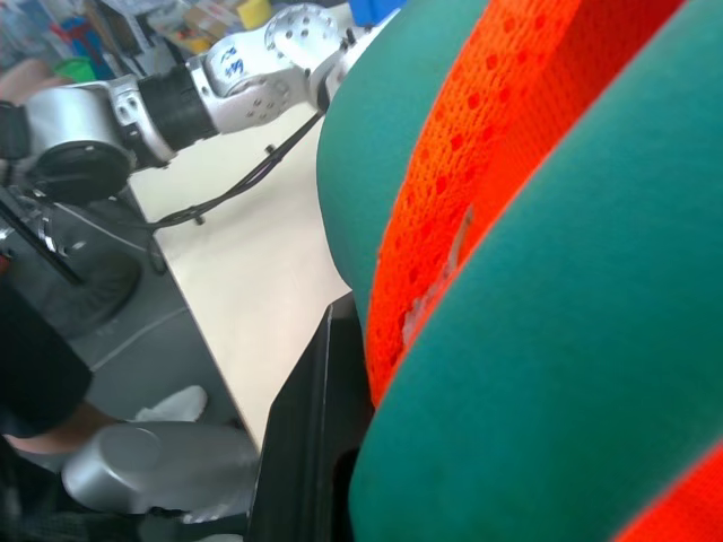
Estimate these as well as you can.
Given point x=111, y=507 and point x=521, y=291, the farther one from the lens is point x=111, y=507.
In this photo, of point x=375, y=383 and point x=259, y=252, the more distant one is point x=259, y=252.
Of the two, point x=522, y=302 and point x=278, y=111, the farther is point x=278, y=111.
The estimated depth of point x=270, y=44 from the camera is 12.3 inches.
